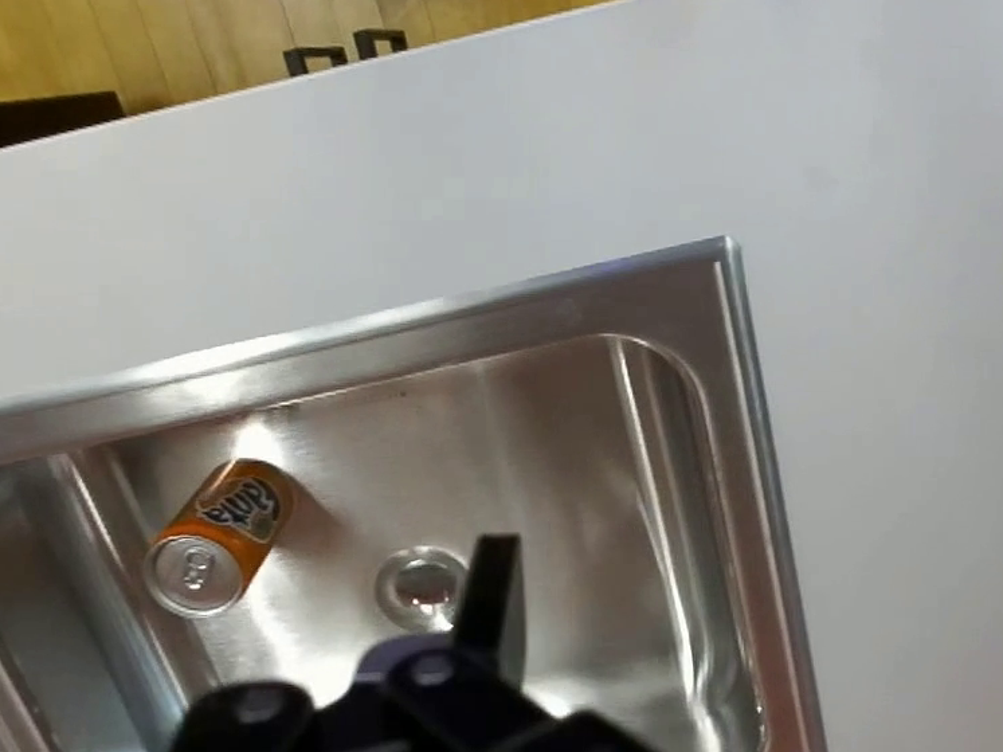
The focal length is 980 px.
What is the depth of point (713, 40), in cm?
43.6
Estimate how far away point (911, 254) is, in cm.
47.2
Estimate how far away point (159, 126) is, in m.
0.449
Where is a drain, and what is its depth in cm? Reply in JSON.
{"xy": [416, 590], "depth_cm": 68.3}
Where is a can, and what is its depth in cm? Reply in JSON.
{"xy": [208, 552], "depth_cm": 54.5}
